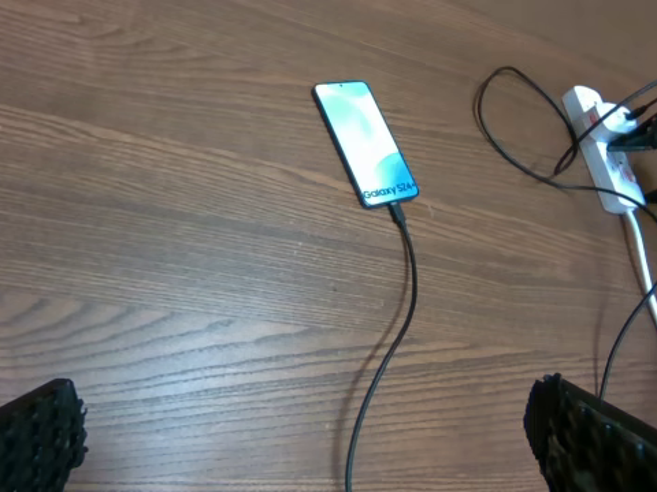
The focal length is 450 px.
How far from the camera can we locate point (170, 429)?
0.316 m

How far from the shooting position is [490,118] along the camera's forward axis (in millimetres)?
622

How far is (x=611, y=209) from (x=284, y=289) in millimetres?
507

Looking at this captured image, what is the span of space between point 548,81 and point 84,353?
74.5 cm

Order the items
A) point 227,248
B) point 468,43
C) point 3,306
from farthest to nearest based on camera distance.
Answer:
point 468,43, point 227,248, point 3,306

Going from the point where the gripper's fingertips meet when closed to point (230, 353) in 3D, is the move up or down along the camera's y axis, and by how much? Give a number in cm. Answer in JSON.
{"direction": "down", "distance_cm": 5.3}

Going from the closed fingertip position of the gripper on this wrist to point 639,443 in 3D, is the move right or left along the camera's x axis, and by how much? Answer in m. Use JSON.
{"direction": "right", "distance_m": 0.055}

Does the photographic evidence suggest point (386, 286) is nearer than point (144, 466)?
No

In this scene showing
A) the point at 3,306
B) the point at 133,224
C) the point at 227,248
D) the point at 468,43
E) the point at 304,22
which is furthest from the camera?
the point at 468,43

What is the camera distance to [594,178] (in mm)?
661

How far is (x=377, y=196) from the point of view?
474 mm

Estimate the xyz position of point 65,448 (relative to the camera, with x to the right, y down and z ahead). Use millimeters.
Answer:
(-53, 41, 84)

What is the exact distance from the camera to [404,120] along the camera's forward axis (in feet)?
1.798

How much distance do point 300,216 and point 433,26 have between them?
15.85 inches

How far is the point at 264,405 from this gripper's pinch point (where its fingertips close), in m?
0.277

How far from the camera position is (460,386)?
437mm

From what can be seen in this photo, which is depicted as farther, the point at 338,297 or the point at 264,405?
the point at 338,297

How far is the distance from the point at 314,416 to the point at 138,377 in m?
0.143

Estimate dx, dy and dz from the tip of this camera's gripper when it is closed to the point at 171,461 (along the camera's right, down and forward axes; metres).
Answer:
(-0.104, 0.121, 0.214)

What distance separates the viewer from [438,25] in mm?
659

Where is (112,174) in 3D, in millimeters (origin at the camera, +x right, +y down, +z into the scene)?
(-185, -62, 368)

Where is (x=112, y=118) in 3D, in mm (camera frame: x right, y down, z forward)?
(-195, -116, 387)

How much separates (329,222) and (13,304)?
0.905 ft

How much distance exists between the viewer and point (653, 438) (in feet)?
0.236

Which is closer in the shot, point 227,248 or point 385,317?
point 227,248

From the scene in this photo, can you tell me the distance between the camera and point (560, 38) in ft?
2.616

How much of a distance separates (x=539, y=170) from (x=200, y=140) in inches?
17.96
